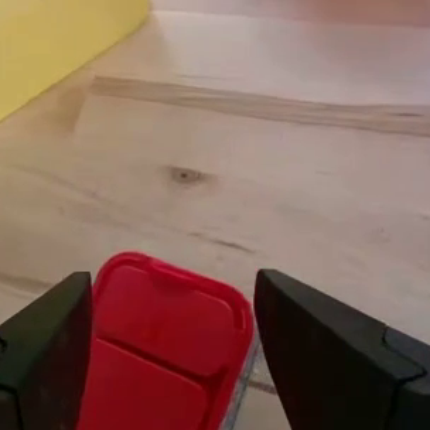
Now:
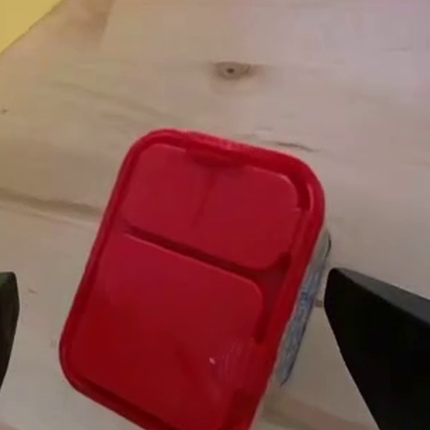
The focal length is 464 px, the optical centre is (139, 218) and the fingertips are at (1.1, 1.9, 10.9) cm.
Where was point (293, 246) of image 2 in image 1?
[229, 360]
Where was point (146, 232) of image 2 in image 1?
[117, 340]
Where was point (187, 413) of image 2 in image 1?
out of view
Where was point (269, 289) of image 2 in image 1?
[210, 392]
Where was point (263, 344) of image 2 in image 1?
out of view
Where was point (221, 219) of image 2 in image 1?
[175, 333]
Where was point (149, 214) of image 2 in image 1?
[119, 325]
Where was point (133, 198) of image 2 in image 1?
[105, 310]
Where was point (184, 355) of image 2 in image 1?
out of view
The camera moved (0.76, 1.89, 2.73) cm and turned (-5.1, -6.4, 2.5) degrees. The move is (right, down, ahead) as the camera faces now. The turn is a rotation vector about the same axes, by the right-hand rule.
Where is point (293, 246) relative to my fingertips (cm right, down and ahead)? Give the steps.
Match in image 1: (229, 360)
Lens distortion: small
Without the rotation = (229, 360) rotated by (5.1, 6.4, -2.5) degrees = (287, 314)
Shift in y = 314 − 246 = 68 px
Pixels from centre = 314 − 218 = 96 px
Depth = (focal length × move down − pixels from centre × move ahead) ÷ shift = (464 × 1.89 − 96 × 2.73) ÷ 68 = (876.96 − 262.08) ÷ 68 = 614.88 ÷ 68 = 9.0 cm
Right of the camera = (x − centre x) × depth ÷ focal length = (293 − 139) × 9.0 ÷ 464 = 3.0 cm
Down from the camera = (y − centre y) × depth ÷ focal length = (246 − 218) × 9.0 ÷ 464 = 0.5 cm
Offset = (right, down, depth) − fingertips = (3.0, 0.5, 9.0) − (1.1, 1.9, 10.9) = (1.9, -1.4, -1.9) cm
Between the fingers? no
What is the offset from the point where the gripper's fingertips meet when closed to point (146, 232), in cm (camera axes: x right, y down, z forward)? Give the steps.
Match in image 1: (117, 340)
Lens distortion: small
Without the rotation = (117, 340) rotated by (5.1, 6.4, -2.5) degrees = (173, 297)
Shift in y = 297 − 232 = 65 px
Pixels from centre = 297 − 218 = 79 px
Depth = (focal length × move down − pixels from centre × move ahead) ÷ shift = (464 × 1.89 − 79 × 2.73) ÷ 65 = (876.96 − 215.67) ÷ 65 = 661.29 ÷ 65 = 10.2 cm
Right of the camera = (x − centre x) × depth ÷ focal length = (146 − 139) × 10.2 ÷ 464 = 0.2 cm
Down from the camera = (y − centre y) × depth ÷ focal length = (232 − 218) × 10.2 ÷ 464 = 0.3 cm
Offset = (right, down, depth) − fingertips = (0.2, 0.3, 10.2) − (1.1, 1.9, 10.9) = (-0.9, -1.6, -0.7) cm
Between the fingers? maybe
